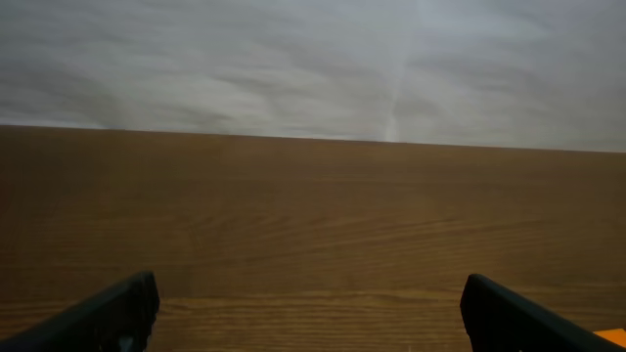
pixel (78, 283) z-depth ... 29.5 cm
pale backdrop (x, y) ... (313, 59)
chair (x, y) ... Chair not found
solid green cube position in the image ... Not in view
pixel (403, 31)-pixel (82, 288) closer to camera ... Pixel (82, 288)
